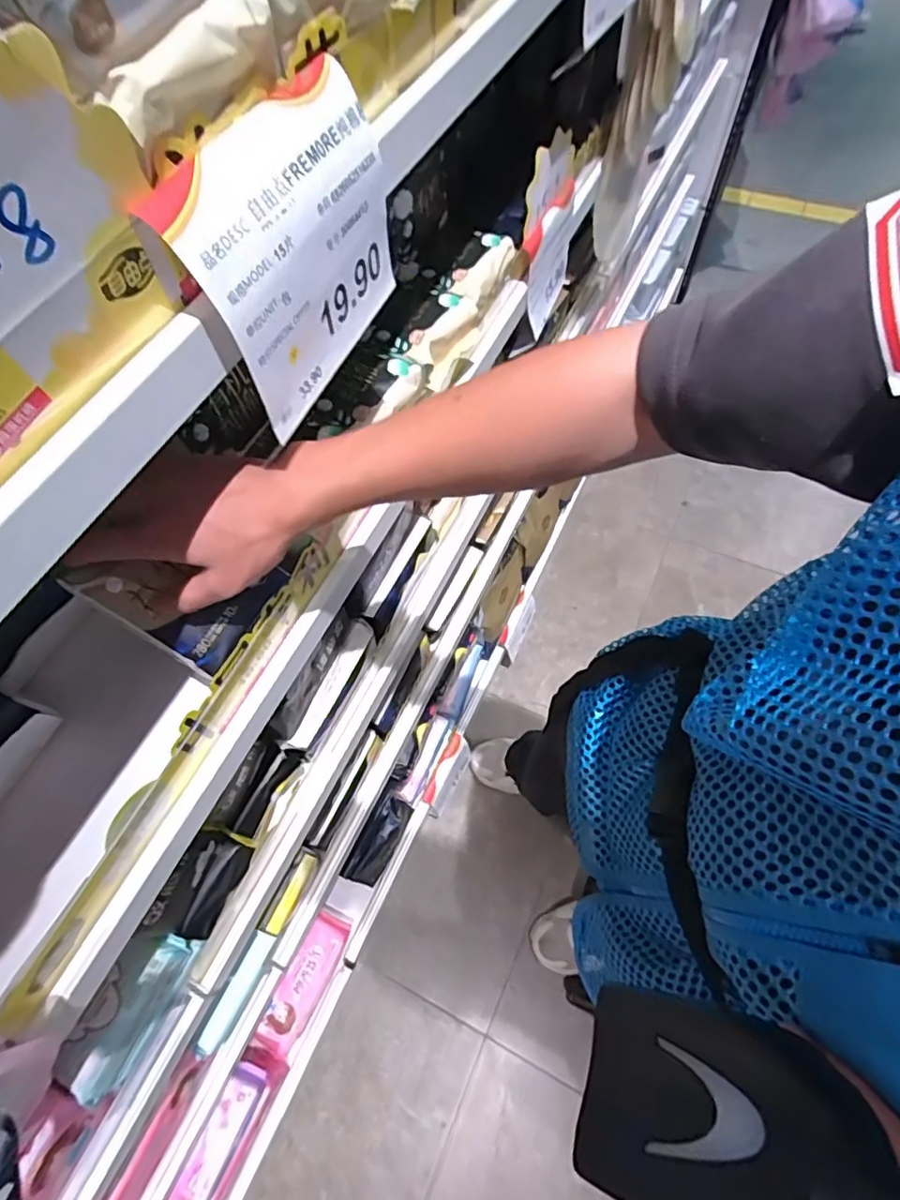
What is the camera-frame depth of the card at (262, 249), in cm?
28.3
